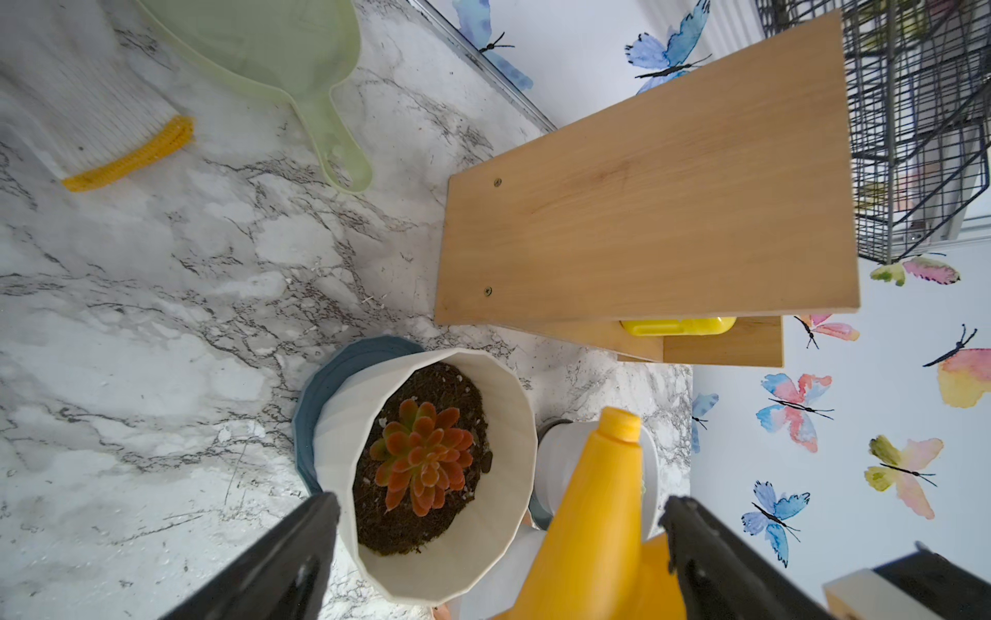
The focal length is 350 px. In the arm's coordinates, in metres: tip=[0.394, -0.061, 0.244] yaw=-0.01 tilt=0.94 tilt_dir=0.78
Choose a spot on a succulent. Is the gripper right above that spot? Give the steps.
Succulent: at (421, 448)
Where the gripper would land: (347, 447)
Gap right in the image ~ 0.049 m
Gap up in the image ~ -0.009 m
Image right, in the arm's axes = (cos(yaw), sin(yaw)) = (cos(-0.01), sin(-0.01)) = (1.000, -0.010)
Image up, in the arm's axes = (-sin(yaw), cos(yaw)) = (0.010, 1.000)
Move = gap right * image right + gap up * image up = 0.049 * (1.000, -0.010) + (-0.009) * (0.010, 1.000) = (0.049, -0.009) m
Target = tip + move = (0.394, -0.061) + (0.049, -0.009) = (0.443, -0.070) m
Distance to move = sqrt(0.049**2 + (-0.009)**2) = 0.050 m
Lined up (within 0.02 m)? 0.050 >= 0.02, so no
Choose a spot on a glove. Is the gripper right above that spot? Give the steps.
Glove: at (94, 121)
Where the gripper would land: (347, 447)
Gap right in the image ~ -0.112 m
Gap up in the image ~ 0.167 m
Image right, in the arm's axes = (cos(yaw), sin(yaw)) = (cos(-0.01), sin(-0.01)) = (1.000, -0.010)
Image up, in the arm's axes = (-sin(yaw), cos(yaw)) = (0.010, 1.000)
Move = gap right * image right + gap up * image up = -0.112 * (1.000, -0.010) + 0.167 * (0.010, 1.000) = (-0.110, 0.168) m
Target = tip + move = (0.394, -0.061) + (-0.110, 0.168) = (0.284, 0.107) m
Distance to move = sqrt((-0.110)**2 + 0.168**2) = 0.201 m
Lined up (within 0.02 m)? 0.201 >= 0.02, so no
